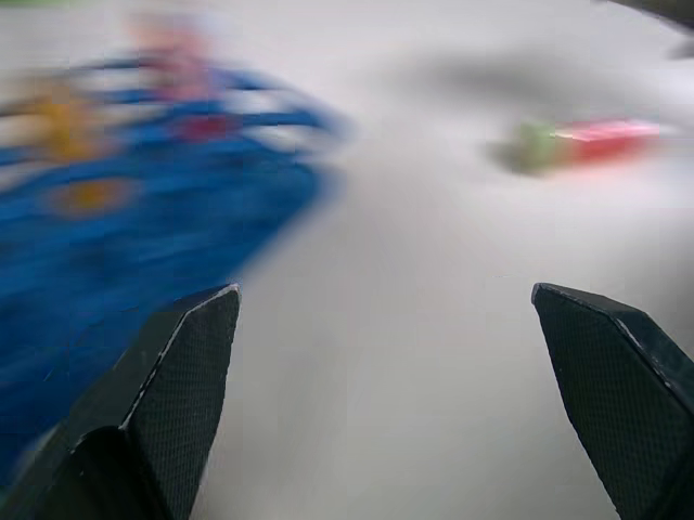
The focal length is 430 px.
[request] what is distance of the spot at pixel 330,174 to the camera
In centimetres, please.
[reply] 26.7 centimeters.
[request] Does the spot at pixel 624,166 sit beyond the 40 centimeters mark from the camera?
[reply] No.
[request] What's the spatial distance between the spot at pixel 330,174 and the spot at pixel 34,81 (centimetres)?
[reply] 15.2 centimeters.
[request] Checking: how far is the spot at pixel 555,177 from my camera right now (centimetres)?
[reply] 29.9 centimeters.
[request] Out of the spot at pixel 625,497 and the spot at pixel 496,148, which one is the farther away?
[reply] The spot at pixel 496,148.
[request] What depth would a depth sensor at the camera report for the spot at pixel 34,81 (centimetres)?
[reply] 15.9 centimeters.
